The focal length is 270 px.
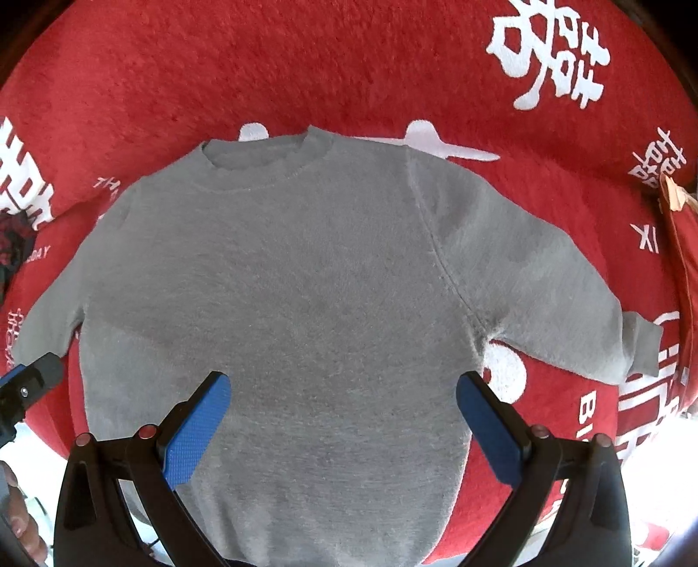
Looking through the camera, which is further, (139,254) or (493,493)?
(139,254)

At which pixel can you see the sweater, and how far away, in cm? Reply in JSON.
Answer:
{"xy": [284, 284], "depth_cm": 21.8}

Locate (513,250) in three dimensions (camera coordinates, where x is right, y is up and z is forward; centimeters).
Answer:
(16.1, 4.2, 21.3)

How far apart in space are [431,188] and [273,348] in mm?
202

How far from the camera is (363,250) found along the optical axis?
22.0cm

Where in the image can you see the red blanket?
(349, 57)

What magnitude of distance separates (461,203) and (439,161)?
53mm

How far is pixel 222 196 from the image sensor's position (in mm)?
244

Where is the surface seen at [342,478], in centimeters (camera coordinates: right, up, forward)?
(0.0, -14.4, 17.3)

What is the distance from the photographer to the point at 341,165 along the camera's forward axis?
0.243m

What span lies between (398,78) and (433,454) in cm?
32.6

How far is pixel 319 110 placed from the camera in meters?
0.230

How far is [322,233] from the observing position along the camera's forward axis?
22.8 centimetres

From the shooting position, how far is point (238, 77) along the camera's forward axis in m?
0.173

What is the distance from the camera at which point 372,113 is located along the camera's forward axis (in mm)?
233

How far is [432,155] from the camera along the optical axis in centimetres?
24.0

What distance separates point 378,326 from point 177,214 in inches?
9.38
